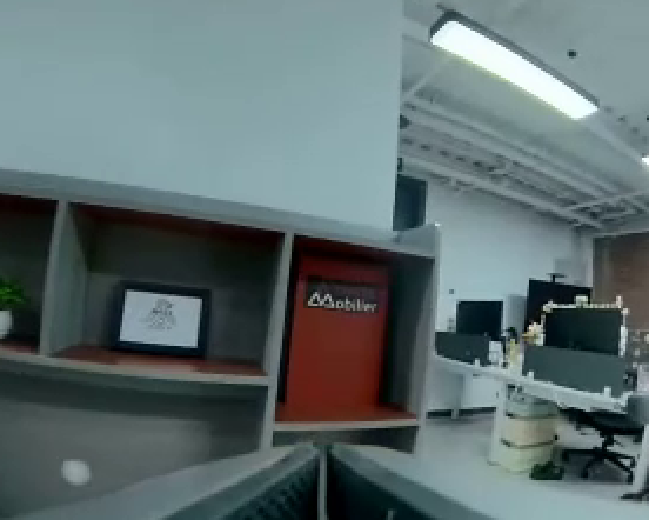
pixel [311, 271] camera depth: 600 mm.
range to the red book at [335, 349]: 599 mm.
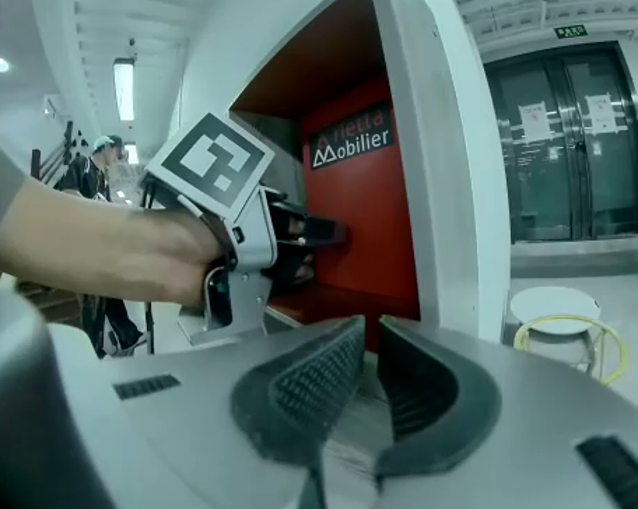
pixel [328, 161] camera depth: 257 mm.
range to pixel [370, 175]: 211 mm.
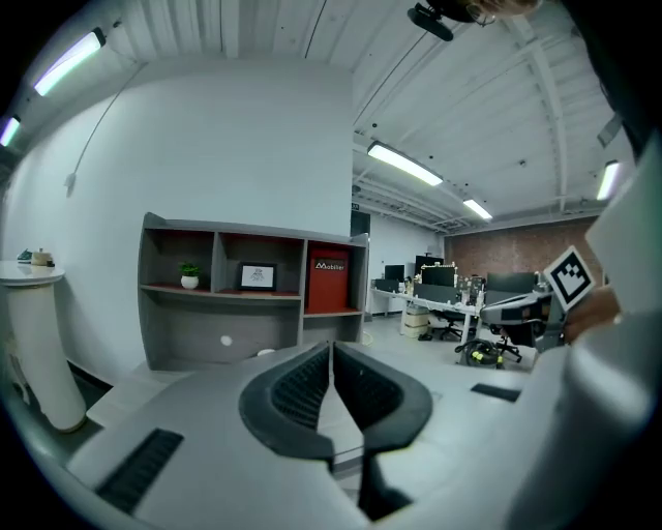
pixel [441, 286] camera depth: 2088 mm.
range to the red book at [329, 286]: 674 mm.
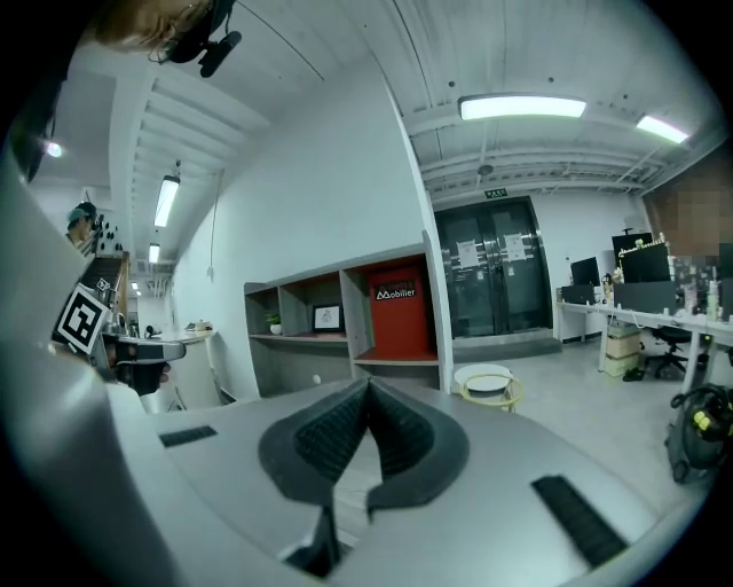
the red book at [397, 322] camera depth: 528 mm.
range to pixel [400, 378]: 578 mm.
